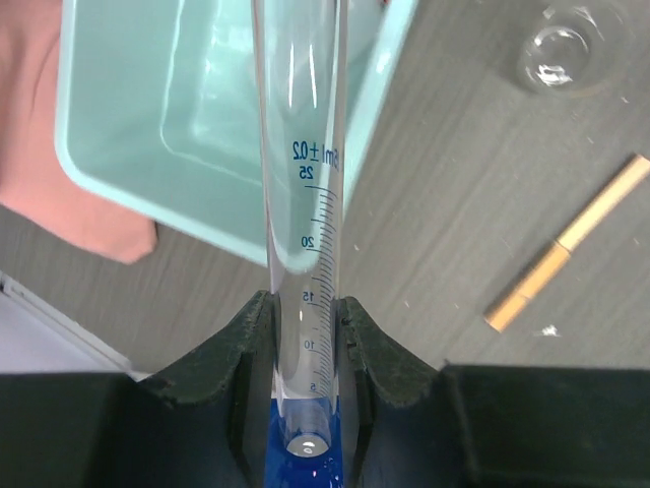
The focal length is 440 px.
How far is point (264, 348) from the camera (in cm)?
11.1
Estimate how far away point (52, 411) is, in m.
0.03
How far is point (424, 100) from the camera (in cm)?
36.4
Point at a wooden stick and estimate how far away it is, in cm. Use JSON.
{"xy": [635, 172], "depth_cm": 33.3}
